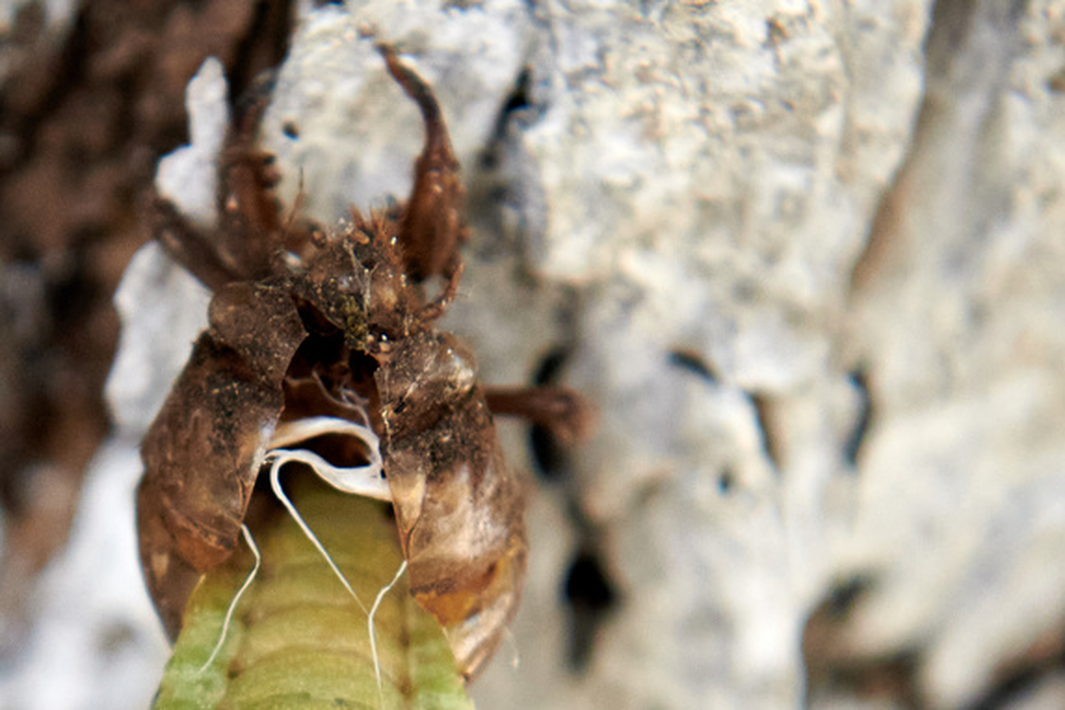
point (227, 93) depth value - 2.1 inches
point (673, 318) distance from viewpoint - 2.3 inches
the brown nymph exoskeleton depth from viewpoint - 2.0 inches
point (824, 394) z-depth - 2.3 inches
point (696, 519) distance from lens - 2.4 inches
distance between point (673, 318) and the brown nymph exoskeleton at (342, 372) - 0.5 inches
